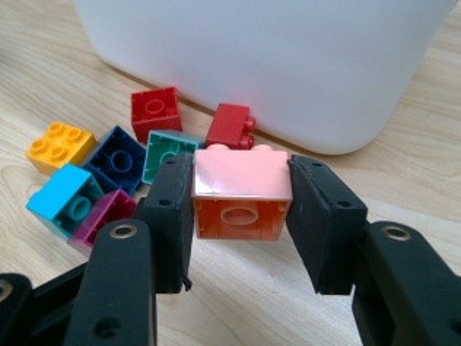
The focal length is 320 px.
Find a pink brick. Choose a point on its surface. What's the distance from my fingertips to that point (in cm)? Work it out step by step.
Where the fingertips would meet: pixel (240, 189), depth ≈ 11.2 cm
Pink brick: pixel (241, 194), depth ≈ 9.8 cm
Forward = object depth − fingertip depth = 9.8 − 11.2 = -1.4 cm
Right of the fingertips ≈ -0.1 cm
Down from the fingertips ≈ 0.1 cm
Total distance = √(forward² + right² + down²) = √((-1.4)² + (-0.1)² + 0.1²) = 1.4 cm
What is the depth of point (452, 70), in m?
0.246
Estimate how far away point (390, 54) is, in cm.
13.4
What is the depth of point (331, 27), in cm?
13.1
